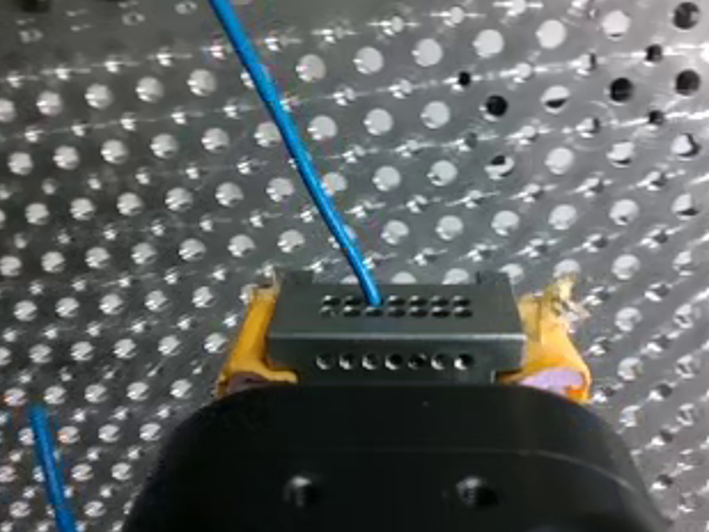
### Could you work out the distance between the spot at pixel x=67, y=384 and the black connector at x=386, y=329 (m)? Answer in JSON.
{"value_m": 0.227}

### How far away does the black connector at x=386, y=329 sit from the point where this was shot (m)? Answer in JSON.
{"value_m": 0.120}

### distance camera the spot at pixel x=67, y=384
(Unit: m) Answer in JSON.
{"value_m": 0.303}

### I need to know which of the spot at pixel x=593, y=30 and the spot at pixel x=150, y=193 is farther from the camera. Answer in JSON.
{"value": "spot at pixel x=150, y=193"}

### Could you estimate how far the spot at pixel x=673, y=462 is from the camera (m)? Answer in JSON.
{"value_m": 0.258}

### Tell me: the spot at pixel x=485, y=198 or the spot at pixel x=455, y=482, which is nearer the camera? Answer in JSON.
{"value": "spot at pixel x=455, y=482"}

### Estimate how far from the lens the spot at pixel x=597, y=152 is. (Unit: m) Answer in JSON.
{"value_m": 0.224}

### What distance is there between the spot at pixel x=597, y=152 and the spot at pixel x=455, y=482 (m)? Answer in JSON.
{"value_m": 0.176}

